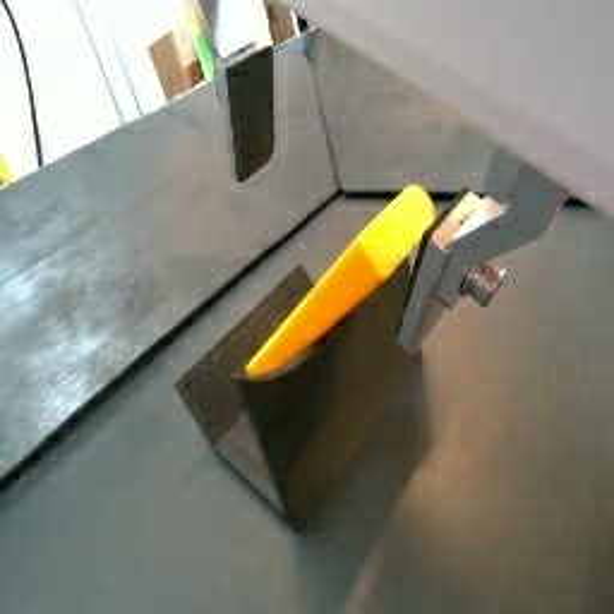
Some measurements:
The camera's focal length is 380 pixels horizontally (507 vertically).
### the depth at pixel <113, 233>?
38.5 cm

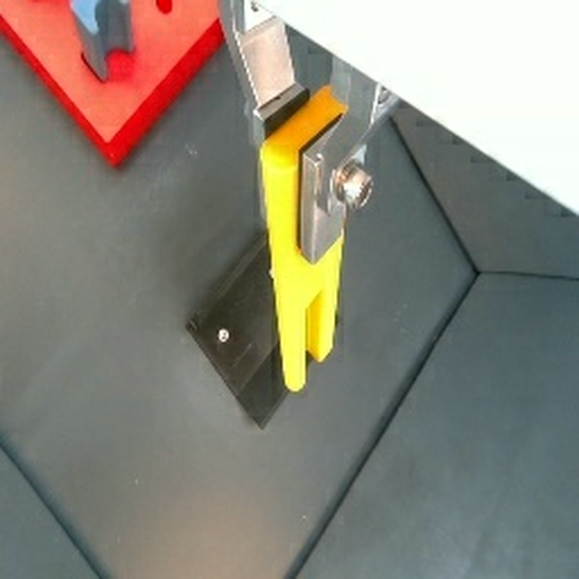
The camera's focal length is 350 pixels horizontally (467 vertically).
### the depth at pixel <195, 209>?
37.6 cm

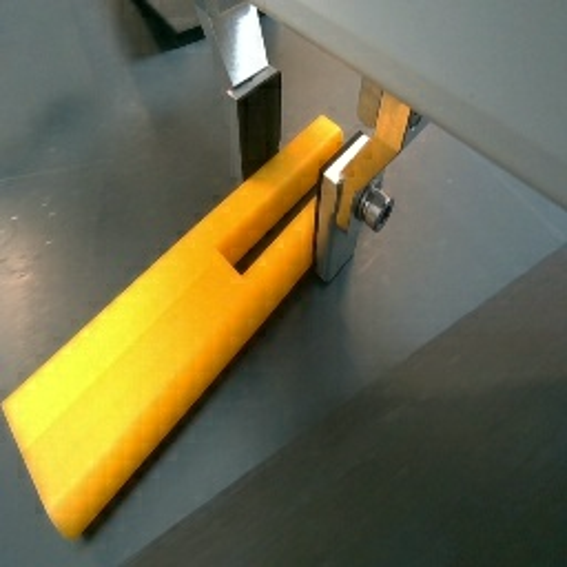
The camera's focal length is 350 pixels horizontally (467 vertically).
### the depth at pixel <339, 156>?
10.8 cm

